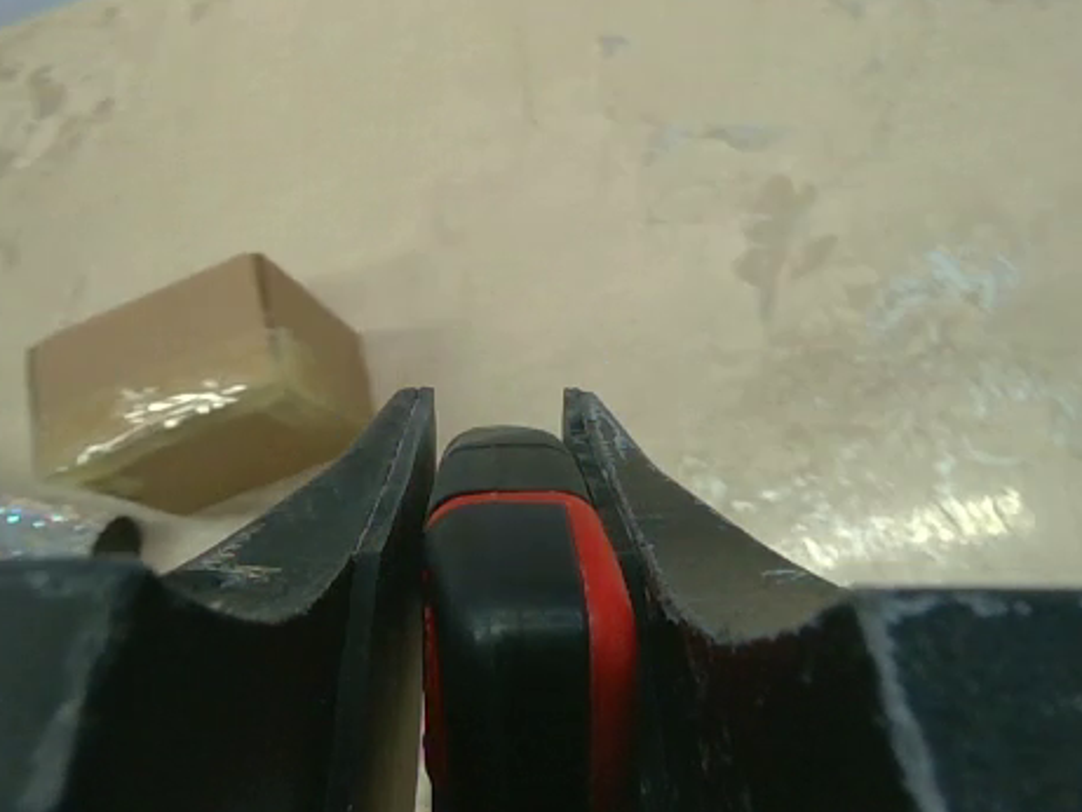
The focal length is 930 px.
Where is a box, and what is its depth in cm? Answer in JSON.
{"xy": [200, 393], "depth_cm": 36.0}
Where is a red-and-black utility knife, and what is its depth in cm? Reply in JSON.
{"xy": [529, 627], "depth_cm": 7.7}
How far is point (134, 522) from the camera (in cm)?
44.8
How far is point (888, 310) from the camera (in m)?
0.404
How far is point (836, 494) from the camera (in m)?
0.380
